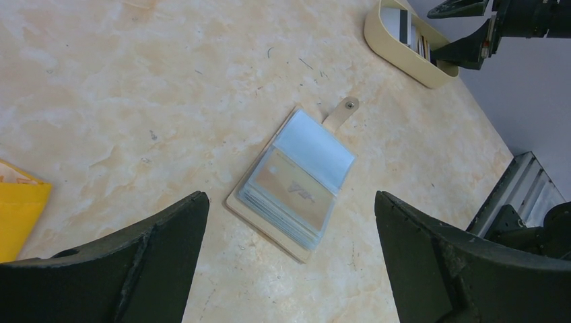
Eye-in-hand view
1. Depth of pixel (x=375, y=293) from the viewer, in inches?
Somewhere near 13 inches.
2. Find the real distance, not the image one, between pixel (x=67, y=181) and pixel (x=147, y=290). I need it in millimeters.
I'd say 194 millimeters.
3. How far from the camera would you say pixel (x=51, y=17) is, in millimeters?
Close to 265 millimeters.
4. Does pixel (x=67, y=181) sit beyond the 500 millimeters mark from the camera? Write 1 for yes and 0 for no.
0
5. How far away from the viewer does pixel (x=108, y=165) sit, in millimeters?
Close to 245 millimeters.
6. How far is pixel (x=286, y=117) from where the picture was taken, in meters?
0.35 meters, roughly.
